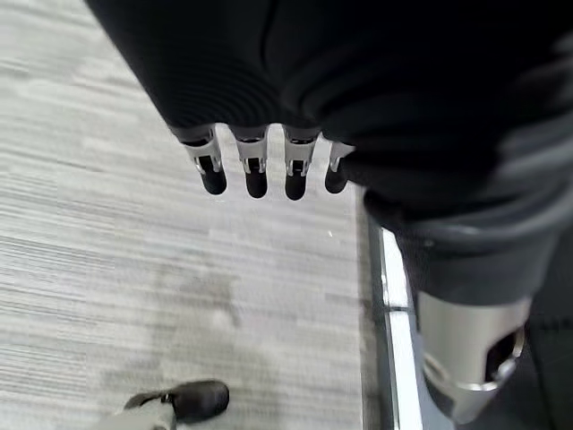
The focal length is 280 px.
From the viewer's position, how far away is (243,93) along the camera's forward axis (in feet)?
0.232

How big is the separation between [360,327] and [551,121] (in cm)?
68.1

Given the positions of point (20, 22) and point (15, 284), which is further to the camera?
point (20, 22)

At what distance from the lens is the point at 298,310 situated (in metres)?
0.650

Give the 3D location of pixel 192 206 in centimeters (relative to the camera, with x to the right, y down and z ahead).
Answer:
(-25.1, -6.2, 69.8)

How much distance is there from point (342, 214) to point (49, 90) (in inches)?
34.29

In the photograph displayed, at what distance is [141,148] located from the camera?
740mm

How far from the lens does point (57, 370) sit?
1.651 feet

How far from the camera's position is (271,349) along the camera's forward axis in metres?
0.601

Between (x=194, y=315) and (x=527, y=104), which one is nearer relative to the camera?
(x=527, y=104)

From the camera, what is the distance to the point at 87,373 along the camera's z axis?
1.680 feet

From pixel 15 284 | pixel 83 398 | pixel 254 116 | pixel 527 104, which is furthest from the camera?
pixel 15 284

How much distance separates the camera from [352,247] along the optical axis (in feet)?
2.489

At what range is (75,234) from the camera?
60.8 cm

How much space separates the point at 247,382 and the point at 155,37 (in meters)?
0.621

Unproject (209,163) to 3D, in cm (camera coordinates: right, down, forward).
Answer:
(-4.6, -3.8, 15.6)

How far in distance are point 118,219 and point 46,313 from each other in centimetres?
22.8

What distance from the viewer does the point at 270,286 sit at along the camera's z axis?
2.160 ft

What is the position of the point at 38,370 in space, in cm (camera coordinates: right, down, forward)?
(-45.5, 25.0, 49.6)

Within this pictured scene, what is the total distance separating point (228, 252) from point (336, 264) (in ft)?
0.901

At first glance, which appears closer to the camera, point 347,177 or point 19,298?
point 347,177

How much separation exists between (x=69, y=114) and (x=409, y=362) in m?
0.997

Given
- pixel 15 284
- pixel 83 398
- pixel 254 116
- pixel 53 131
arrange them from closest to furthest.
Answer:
pixel 254 116 < pixel 83 398 < pixel 15 284 < pixel 53 131
